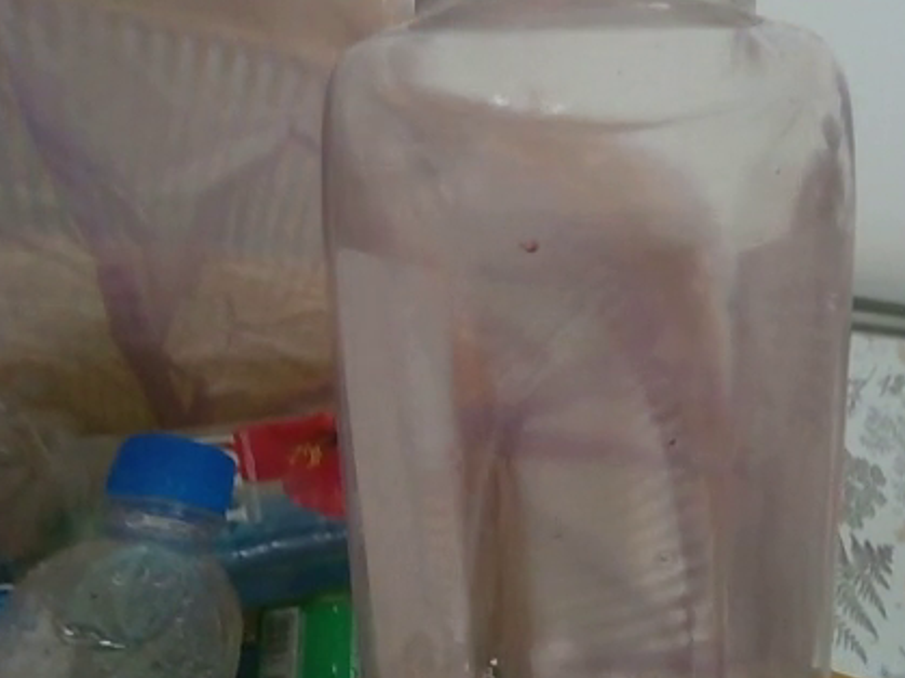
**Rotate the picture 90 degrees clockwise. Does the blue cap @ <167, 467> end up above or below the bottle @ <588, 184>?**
above

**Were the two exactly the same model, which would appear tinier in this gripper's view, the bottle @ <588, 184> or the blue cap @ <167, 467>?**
the blue cap

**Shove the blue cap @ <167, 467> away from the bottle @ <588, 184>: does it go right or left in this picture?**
left

